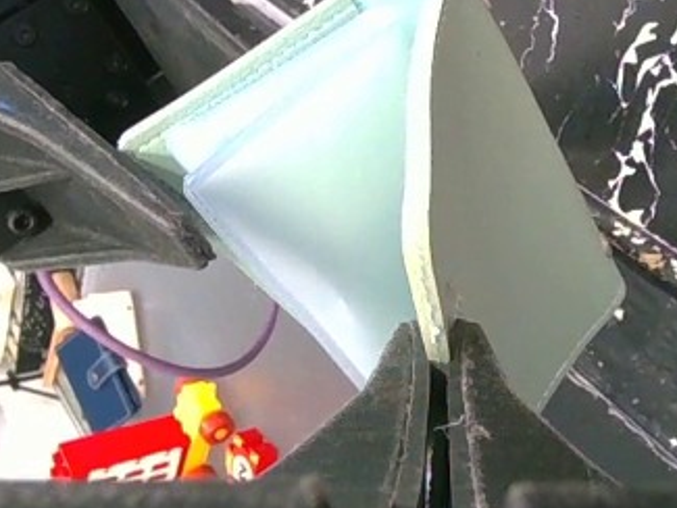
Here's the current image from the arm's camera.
[request] distance from point (442, 425) to point (500, 492)? Report lengths in inches. Just the number.
[reply] 1.0
[request] Now find how far point (669, 55) is from point (369, 46). Report lengths in inches. Just the number.
[reply] 9.3
[request] How much farther than point (388, 400) is point (123, 109) from the camera? Report lengths in inches. Just the number.
[reply] 4.9
[request] If you measured straight from point (388, 400) to point (123, 109) with a ruler, what would you get? Report lengths in inches. Just the number.
[reply] 5.9
[request] Which object has the greater depth, point (669, 55) or point (442, 425)?
[reply] point (669, 55)
[request] Under 4 inches from the camera, point (369, 46)? Answer yes or no.
[reply] no
[request] I need to know which is nearer the camera, point (500, 492) or point (444, 61).
[reply] point (500, 492)
